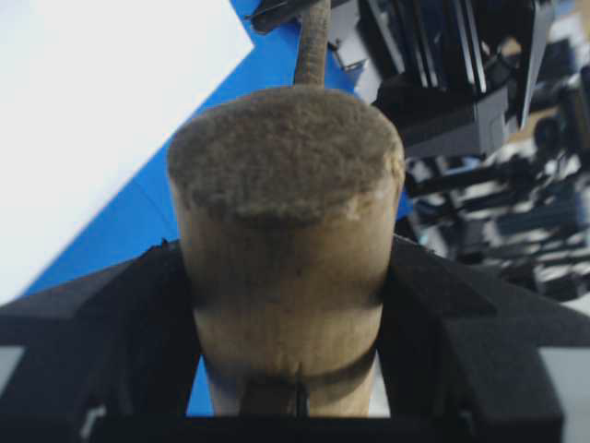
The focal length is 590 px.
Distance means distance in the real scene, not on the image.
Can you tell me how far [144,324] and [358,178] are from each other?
0.045 m

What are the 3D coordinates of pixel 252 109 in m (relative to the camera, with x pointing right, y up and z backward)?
(-0.006, 0.019, -0.102)

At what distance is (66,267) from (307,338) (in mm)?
277

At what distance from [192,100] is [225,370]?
1.263 ft

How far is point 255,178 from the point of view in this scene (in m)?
0.087

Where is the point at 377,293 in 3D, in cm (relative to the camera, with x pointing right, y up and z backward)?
(1.7, -1.3, -10.5)

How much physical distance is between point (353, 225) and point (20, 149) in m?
0.295

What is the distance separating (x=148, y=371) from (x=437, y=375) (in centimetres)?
5.2

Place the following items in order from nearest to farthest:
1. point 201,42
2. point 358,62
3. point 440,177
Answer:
point 201,42, point 358,62, point 440,177

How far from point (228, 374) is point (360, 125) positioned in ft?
0.173

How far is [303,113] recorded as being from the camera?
100mm

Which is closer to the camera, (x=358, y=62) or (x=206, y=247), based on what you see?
(x=206, y=247)

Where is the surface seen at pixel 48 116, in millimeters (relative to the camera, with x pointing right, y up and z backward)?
(-142, 62, -351)

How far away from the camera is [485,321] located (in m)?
0.092

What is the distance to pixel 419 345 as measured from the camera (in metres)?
0.105

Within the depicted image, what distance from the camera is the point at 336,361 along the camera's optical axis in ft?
0.352

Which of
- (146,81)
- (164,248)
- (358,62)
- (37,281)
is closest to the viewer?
(164,248)

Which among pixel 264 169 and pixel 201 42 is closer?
pixel 264 169

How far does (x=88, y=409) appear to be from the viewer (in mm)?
87

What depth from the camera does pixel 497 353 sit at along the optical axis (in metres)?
0.087

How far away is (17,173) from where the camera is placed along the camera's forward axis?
32.6 centimetres

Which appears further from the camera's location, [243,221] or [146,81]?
[146,81]

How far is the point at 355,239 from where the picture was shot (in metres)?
0.088
